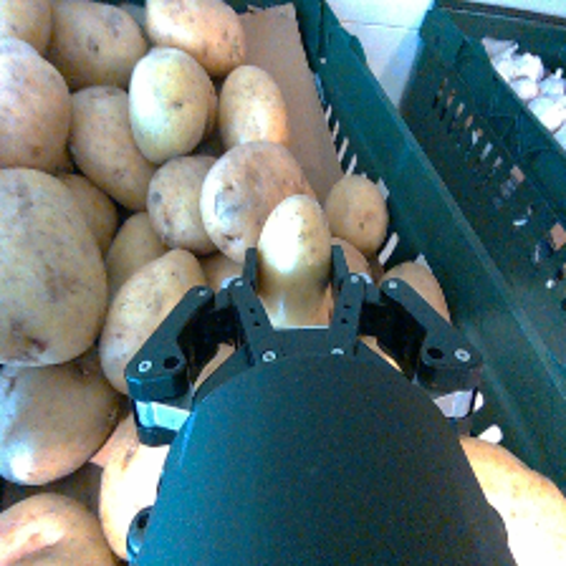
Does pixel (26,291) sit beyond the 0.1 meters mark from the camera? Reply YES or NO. YES
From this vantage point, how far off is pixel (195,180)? Maybe 27.6 centimeters.
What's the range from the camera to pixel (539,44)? Roughly 61.7 centimeters.
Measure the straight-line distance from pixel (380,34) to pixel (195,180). They're about 39.1 centimeters apart.
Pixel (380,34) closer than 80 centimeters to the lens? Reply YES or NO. YES
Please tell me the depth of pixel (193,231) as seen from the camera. That's 26.9 centimeters.
